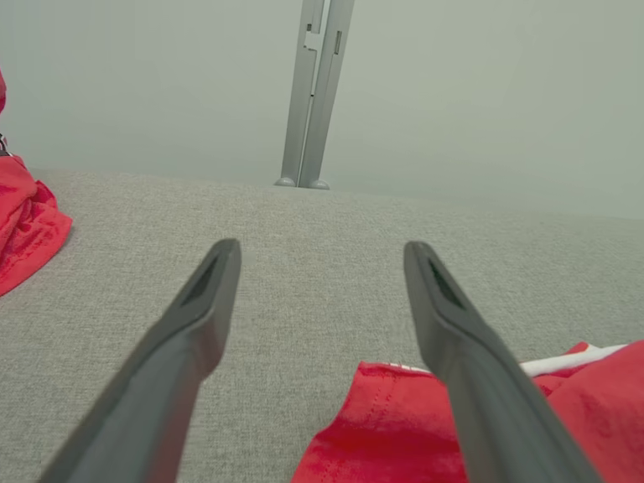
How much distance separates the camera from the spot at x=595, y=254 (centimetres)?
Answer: 42.4 centimetres
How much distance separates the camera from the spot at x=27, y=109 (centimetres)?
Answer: 63.0 centimetres
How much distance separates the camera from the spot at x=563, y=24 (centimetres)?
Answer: 68.8 centimetres
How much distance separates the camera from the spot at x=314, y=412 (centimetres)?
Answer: 21.3 centimetres
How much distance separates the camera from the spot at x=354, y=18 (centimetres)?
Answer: 63.5 centimetres
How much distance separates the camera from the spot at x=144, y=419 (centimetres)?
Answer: 6.3 centimetres
